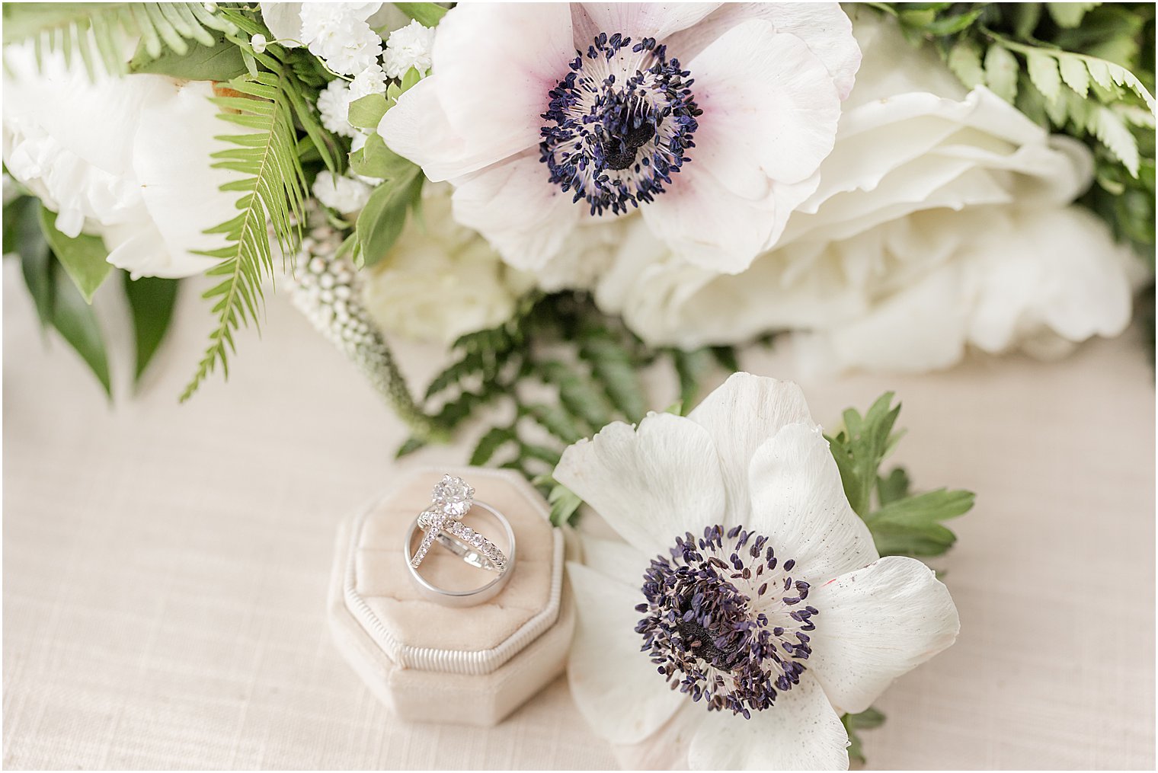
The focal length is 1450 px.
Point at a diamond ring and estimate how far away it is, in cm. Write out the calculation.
Pixel: (459, 541)
Endpoints: (438, 483), (481, 602)
Span in the image = √((481 − 438)² + (602 − 483)²) = 127 px
Real span ≈ 2.6 cm
Distance from the camera = focal length × real span / span in the image = 1450 × 2.6 / 127 = 29.7 cm
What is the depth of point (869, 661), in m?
0.28
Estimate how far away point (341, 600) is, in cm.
31.0
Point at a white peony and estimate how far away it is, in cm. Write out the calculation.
Pixel: (908, 240)
Endpoints: (602, 300), (1084, 189)
Span in the image = √((1084 − 602)² + (300 − 189)²) = 495 px
Real span ≈ 11.9 cm
Distance from the camera = focal length × real span / span in the image = 1450 × 11.9 / 495 = 34.9 cm
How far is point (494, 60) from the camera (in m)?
0.28
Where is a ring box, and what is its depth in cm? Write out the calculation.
Pixel: (436, 632)
Endpoints: (338, 535), (558, 674)
Span in the image = √((558 − 338)² + (674 − 535)²) = 260 px
Real span ≈ 5.5 cm
Distance from the camera = focal length × real span / span in the image = 1450 × 5.5 / 260 = 30.7 cm
